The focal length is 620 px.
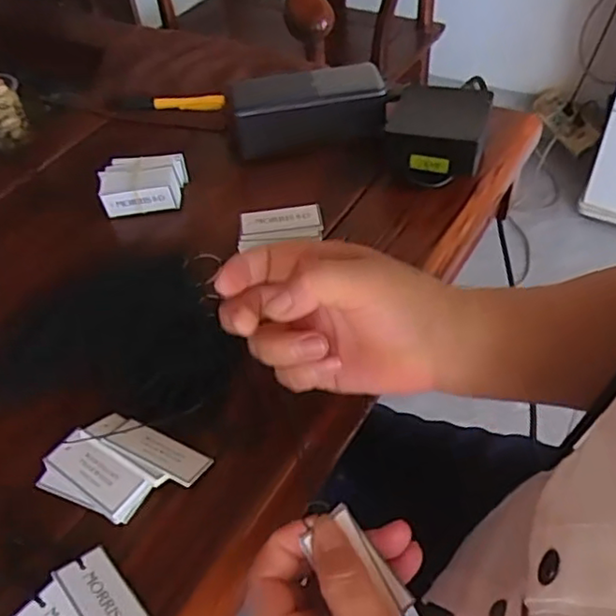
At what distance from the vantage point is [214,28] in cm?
135.2

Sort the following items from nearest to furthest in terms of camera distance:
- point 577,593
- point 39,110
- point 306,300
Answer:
point 577,593, point 306,300, point 39,110

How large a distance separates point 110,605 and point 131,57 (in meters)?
0.573

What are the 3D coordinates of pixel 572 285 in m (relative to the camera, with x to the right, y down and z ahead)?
(0.156, -0.014, 0.372)

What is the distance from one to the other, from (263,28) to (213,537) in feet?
4.525

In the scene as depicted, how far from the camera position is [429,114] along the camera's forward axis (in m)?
0.495

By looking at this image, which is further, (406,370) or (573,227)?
(573,227)

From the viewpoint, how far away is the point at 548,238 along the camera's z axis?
1.558m

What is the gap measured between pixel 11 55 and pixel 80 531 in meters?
0.726

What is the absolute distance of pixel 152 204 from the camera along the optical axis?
49.0 cm

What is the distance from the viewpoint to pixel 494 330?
32.1 centimetres

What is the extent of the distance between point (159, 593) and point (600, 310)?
27.9 centimetres

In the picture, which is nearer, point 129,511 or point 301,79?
point 129,511

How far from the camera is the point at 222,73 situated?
2.076ft

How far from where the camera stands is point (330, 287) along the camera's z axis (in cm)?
28.3

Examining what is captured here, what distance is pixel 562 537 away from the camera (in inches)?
8.98

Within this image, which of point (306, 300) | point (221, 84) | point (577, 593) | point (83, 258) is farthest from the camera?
point (221, 84)

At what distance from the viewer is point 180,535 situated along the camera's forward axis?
1.041ft

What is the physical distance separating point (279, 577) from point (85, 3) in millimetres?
1398

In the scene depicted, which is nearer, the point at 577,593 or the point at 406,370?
the point at 577,593

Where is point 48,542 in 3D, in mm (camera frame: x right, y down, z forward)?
(-136, 123, 322)

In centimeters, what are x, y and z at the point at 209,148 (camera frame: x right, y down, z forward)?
(-8.9, -14.4, 55.6)

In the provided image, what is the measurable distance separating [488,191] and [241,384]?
0.873 feet
